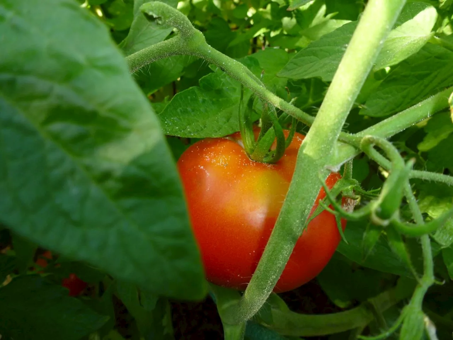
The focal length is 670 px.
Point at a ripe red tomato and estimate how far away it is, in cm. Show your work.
Position in the image: (249, 212)
Opposite edges: (187, 150), (313, 278)
Apparent size = √((313 − 187)² + (278 − 150)²) = 180 px
True size ≈ 7.8 cm
Distance = focal length × true size ÷ apparent size = 670 × 7.8 ÷ 180 = 29.0 cm
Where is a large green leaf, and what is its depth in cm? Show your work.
Position in the image: (219, 99)
Opposite edges: (164, 132), (288, 57)
Apparent size = √((288 − 164)² + (132 − 57)²) = 145 px
True size ≈ 6.9 cm
Distance = focal length × true size ÷ apparent size = 670 × 6.9 ÷ 145 = 31.9 cm
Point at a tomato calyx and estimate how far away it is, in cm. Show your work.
Position in the image: (267, 134)
Opposite edges: (241, 85), (277, 161)
Apparent size = √((277 − 241)² + (161 − 85)²) = 84 px
True size ≈ 3.7 cm
Distance = focal length × true size ÷ apparent size = 670 × 3.7 ÷ 84 = 29.5 cm
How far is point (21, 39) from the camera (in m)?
0.18
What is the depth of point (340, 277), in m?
0.41
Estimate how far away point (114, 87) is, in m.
0.18
